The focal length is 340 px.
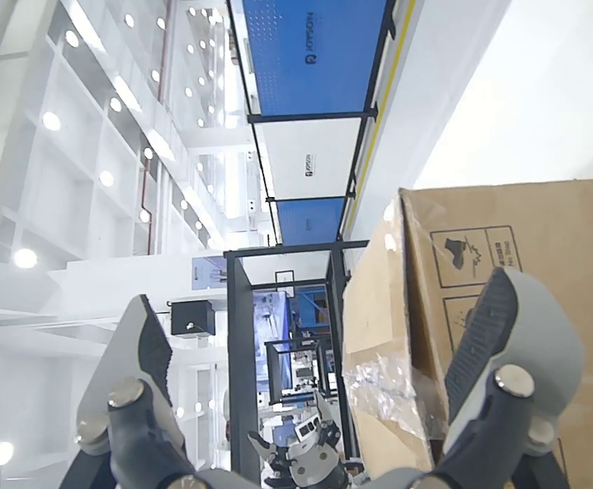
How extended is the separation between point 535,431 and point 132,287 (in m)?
4.340

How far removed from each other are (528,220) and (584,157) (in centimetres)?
11.6

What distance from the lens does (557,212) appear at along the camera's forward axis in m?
0.183

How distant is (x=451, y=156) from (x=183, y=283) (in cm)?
384.5

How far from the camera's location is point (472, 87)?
1.290 ft

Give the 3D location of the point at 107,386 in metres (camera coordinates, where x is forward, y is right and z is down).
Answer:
(0.087, -0.048, 0.037)

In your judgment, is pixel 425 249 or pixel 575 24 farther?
pixel 575 24

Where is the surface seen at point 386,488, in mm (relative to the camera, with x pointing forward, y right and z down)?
(59, 16, 46)

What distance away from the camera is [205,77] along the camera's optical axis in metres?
6.542

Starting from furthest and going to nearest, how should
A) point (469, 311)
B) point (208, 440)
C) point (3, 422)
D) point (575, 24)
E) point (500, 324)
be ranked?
point (208, 440) → point (3, 422) → point (575, 24) → point (469, 311) → point (500, 324)

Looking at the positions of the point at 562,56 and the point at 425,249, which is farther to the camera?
the point at 562,56

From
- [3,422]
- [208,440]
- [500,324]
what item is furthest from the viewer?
[208,440]

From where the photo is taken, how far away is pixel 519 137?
12.25 inches

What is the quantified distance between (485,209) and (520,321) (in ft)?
0.410

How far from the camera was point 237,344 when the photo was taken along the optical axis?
0.977 m

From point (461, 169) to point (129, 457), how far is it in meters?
0.476

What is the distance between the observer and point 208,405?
5571 mm

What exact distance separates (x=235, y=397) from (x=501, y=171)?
2.724ft

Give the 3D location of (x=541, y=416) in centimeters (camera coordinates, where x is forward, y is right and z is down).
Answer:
(6.9, 5.5, 4.0)

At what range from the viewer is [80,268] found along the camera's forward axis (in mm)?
3941

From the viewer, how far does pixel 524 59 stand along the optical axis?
29.1cm

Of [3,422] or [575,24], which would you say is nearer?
[575,24]

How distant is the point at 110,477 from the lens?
2.93 inches
